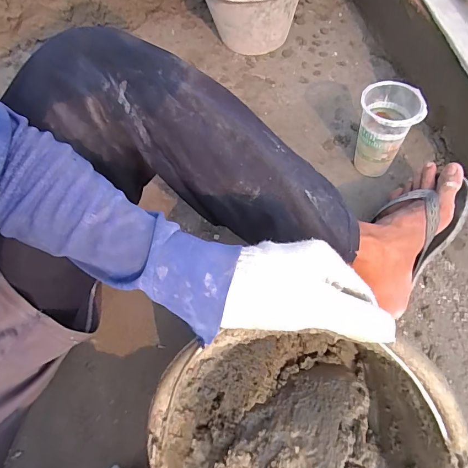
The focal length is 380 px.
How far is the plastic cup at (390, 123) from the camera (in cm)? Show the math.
Edge pixels: (381, 81), (381, 176)
Physical span ≈ 16.1 cm
Span in pixels = 176 - 81 = 95 px
Distance = focal length · physical span / span in pixels = 380 · 16.1 / 95 = 64.4 cm
